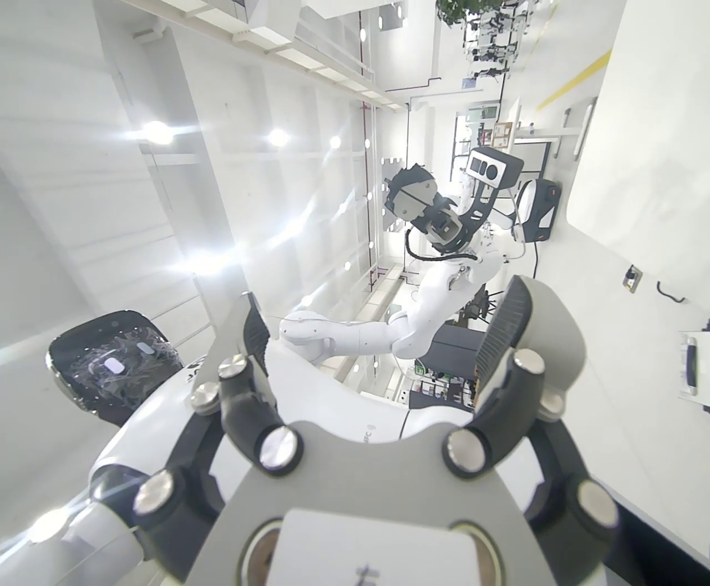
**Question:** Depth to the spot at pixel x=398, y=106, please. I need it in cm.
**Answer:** 671.7 centimetres

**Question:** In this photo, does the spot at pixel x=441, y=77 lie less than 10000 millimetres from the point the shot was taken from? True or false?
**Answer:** True

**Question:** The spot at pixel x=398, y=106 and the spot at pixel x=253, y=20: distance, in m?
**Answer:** 3.942 metres

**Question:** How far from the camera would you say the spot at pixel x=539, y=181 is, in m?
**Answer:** 2.539 metres

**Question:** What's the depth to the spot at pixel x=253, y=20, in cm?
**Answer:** 371.9 centimetres

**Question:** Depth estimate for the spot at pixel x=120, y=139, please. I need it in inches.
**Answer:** 133.4 inches

